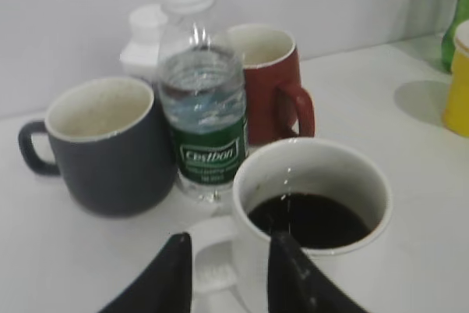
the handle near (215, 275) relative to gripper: left by 5 mm, then down by 76 mm, then forward by 90 mm
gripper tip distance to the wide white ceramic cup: 110 mm
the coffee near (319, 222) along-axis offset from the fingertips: 103 mm
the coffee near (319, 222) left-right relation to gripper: right
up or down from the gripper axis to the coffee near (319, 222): down
